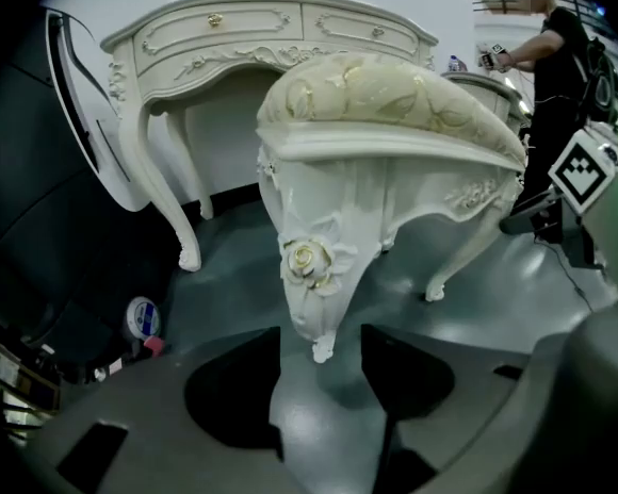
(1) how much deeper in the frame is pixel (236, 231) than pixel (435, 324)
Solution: 0.210 m
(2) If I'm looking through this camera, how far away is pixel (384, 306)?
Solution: 0.353 m
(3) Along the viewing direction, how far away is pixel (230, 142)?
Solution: 0.443 m
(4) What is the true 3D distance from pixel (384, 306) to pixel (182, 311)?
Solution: 0.516 m
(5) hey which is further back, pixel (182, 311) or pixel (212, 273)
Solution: Pixel (212, 273)
